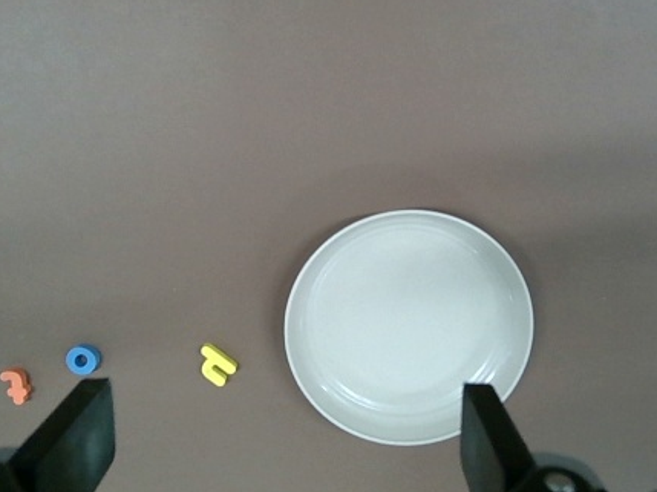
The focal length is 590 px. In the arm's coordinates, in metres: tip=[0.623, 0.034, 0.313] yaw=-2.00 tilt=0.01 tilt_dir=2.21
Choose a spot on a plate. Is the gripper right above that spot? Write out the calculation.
Plate: at (411, 307)
Where the gripper would land: (317, 204)
Error right in the picture ~ 0.076 m
Error up in the picture ~ -0.087 m
Picture right, in the arm's axes = (cos(yaw), sin(yaw)) = (cos(-2.00), sin(-2.00)) = (-0.416, -0.909)
Picture up, in the arm's axes = (-sin(yaw), cos(yaw)) = (0.909, -0.416)
Move = error right * picture right + error up * picture up = 0.076 * (-0.416, -0.909) + (-0.087) * (0.909, -0.416) = (-0.111, -0.033) m
Target = tip + move = (0.623, 0.034) + (-0.111, -0.033) = (0.512, 0.001) m
Distance to move = sqrt((-0.111)**2 + (-0.033)**2) = 0.116 m
Lined up (within 0.02 m)? 0.116 >= 0.02, so no
